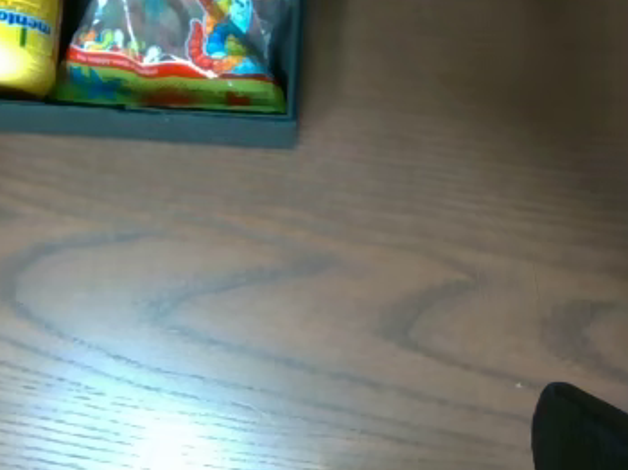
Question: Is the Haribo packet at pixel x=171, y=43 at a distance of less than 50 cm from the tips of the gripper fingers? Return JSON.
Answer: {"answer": true}

